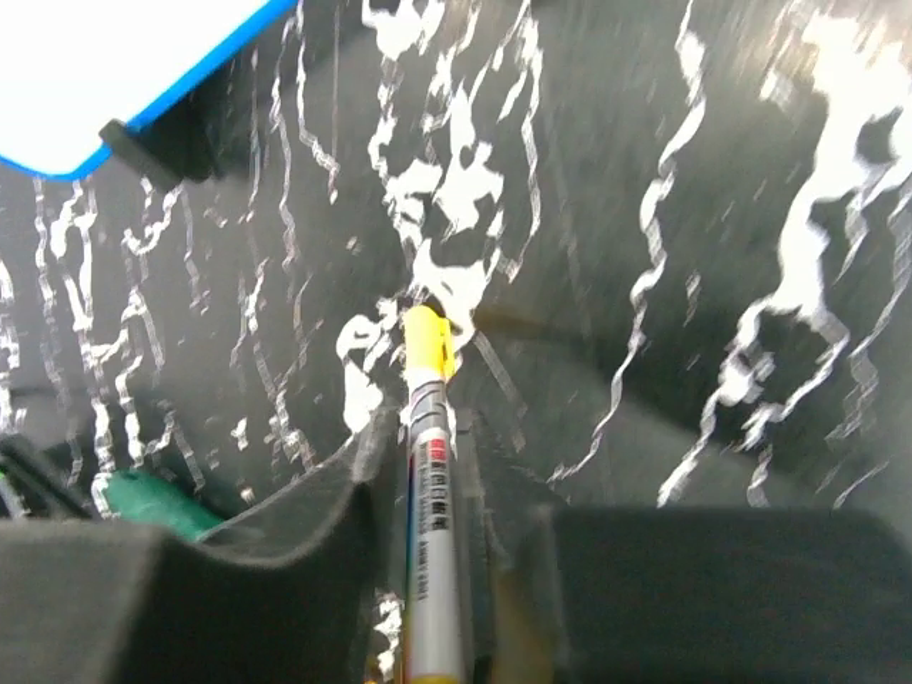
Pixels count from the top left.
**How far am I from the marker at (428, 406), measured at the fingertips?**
1 cm

